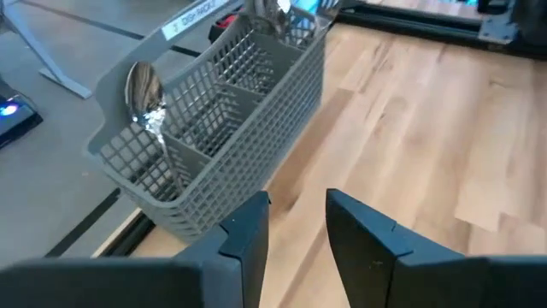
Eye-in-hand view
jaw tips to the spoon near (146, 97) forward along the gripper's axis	16.9cm
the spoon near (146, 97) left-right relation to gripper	left
